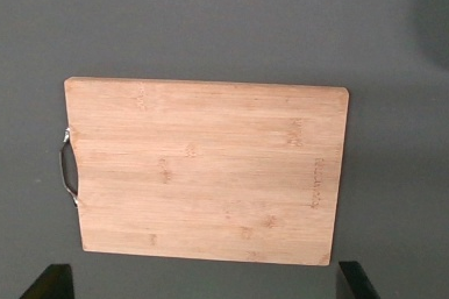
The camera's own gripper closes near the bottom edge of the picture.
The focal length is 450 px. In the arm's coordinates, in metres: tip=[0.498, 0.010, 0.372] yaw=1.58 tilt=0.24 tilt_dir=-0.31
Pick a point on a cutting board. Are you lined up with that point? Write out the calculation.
Cutting board: pixel (197, 169)
Where the gripper would land: (250, 74)
Gap right in the image ≈ -0.066 m
Gap up in the image ≈ -0.116 m
Image right, in the arm's axes = (cos(yaw), sin(yaw)) = (cos(1.58), sin(1.58)) = (-0.009, 1.000)
Image up, in the arm's axes = (-sin(yaw), cos(yaw)) = (-1.000, -0.009)
Move = gap right * image right + gap up * image up = -0.066 * (-0.009, 1.000) + (-0.116) * (-1.000, -0.009) = (0.117, -0.065) m
Target = tip + move = (0.498, 0.010) + (0.117, -0.065) = (0.615, -0.055) m
Length of the move = sqrt(0.117^2 + (-0.065)^2) = 0.134 m
Lined up (within 0.02 m)? 0.134 >= 0.02, so no
